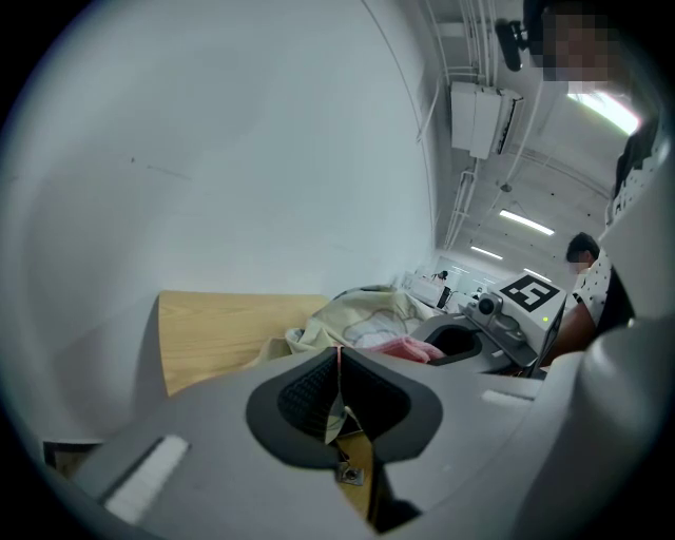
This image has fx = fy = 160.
* **pixel [465, 263] compared to pixel [403, 317], nearer:** Pixel [403, 317]
* **pixel [465, 263] distance from pixel [403, 317]:** 5674 mm
* **pixel [432, 324] → pixel [212, 233] length:** 454 mm
* **pixel [432, 324] distance from lens:** 158 mm
